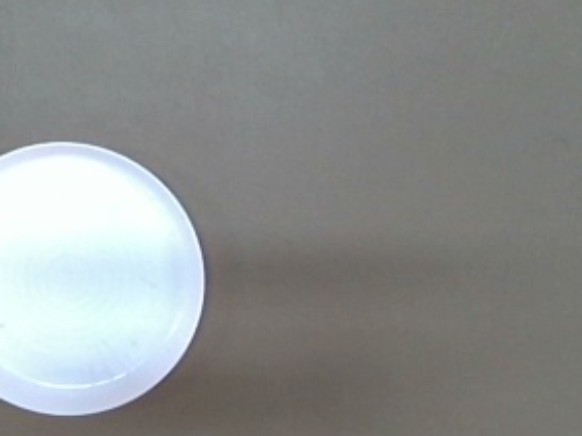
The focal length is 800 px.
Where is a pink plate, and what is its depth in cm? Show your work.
Location: (64, 280)
Endpoints: (65, 142), (65, 414)
Apparent span = 414 − 142 = 272 px
Real span ≈ 18.4 cm
Distance = focal length × real span / apparent span = 800 × 18.4 / 272 = 54.1 cm
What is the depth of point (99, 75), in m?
0.521
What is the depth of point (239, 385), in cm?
56.1
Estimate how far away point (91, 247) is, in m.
0.541
